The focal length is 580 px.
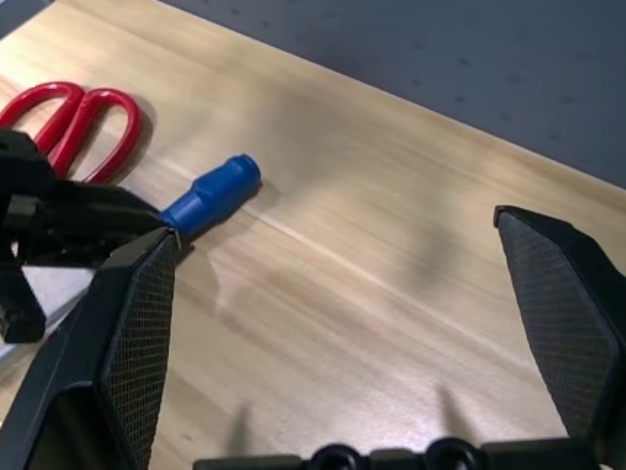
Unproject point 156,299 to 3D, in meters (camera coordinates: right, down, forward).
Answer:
(-0.030, 0.012, 0.110)

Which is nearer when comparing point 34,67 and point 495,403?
point 495,403

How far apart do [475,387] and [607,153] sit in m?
0.138

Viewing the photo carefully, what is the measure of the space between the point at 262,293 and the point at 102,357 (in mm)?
185

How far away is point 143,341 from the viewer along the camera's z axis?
0.100 m

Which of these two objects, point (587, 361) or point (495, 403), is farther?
point (495, 403)

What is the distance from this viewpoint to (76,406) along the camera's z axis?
82 millimetres

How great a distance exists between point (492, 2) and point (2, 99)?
298 mm

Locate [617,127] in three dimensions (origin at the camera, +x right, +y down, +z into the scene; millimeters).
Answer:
(146, -52, 272)

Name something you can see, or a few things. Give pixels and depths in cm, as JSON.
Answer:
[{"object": "screwdriver", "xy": [214, 192], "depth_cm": 28.6}]

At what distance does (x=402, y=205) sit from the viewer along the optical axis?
0.288 meters

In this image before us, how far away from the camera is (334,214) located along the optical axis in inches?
11.32

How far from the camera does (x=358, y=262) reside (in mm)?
275

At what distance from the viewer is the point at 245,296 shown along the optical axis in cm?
27.0

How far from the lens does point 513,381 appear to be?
0.804 feet

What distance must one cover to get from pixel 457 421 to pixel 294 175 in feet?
0.469

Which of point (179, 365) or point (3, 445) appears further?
point (179, 365)

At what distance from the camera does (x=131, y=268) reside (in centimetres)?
10.3
